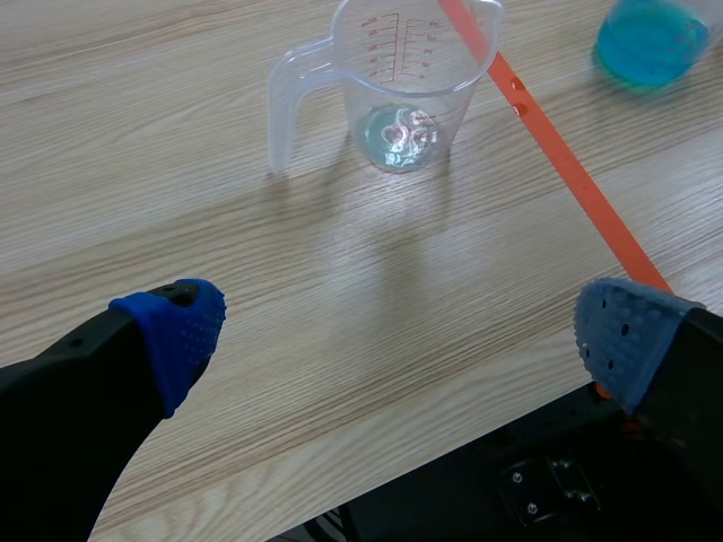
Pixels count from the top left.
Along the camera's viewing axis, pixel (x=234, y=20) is 36 centimeters out.
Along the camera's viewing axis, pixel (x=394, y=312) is 28 centimeters out.
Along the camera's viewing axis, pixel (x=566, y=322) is 28 centimeters out.
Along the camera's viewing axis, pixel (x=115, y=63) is 34 centimeters out.
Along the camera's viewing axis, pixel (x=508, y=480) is 24 centimeters out.
